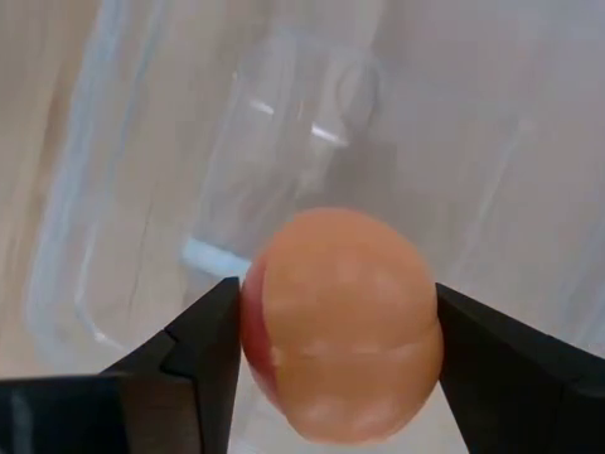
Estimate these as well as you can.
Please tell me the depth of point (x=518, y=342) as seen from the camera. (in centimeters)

~7 centimeters

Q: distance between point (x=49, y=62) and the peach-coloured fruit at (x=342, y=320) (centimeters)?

~19 centimeters

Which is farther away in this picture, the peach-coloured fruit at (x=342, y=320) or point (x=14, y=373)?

Point (x=14, y=373)

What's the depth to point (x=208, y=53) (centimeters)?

~18 centimeters

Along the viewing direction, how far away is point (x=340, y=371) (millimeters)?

~83 millimeters

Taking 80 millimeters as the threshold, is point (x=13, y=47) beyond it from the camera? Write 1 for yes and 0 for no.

1

